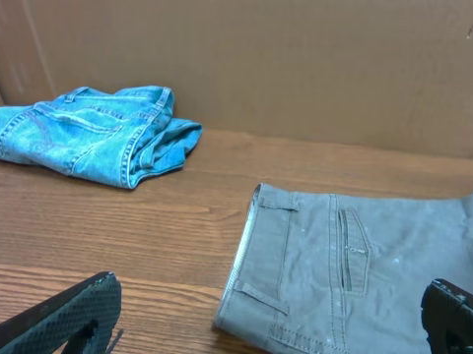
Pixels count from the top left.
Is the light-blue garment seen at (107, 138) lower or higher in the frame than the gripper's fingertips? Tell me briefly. In the frame, the light-blue garment seen at (107, 138) appears higher than the gripper's fingertips.
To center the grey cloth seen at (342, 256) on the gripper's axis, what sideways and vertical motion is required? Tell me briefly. Move 73 mm right and 154 mm down.
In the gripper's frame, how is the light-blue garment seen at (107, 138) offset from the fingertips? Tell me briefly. Shift 232 mm left, 73 mm down and 352 mm forward.
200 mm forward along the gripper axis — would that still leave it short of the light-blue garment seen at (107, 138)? Yes.
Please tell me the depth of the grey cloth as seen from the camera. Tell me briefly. Roughly 343 mm from the viewpoint.
